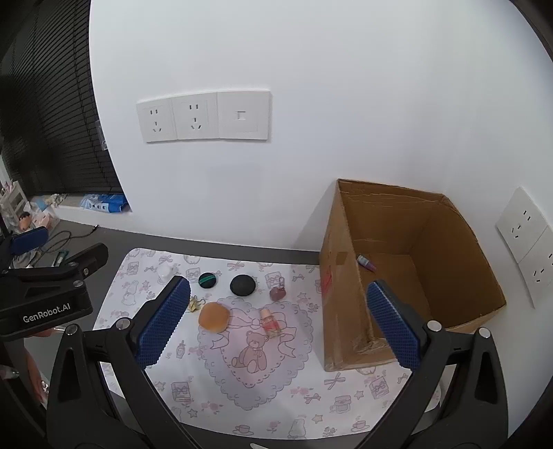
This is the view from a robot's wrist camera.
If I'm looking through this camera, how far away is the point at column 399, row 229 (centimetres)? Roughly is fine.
44 cm
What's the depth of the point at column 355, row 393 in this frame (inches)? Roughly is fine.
11 in
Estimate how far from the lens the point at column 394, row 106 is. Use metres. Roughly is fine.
0.27 m
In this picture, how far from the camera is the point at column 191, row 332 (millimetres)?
356 mm
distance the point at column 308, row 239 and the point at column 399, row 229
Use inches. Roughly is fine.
9 in
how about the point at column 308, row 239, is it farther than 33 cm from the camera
Yes
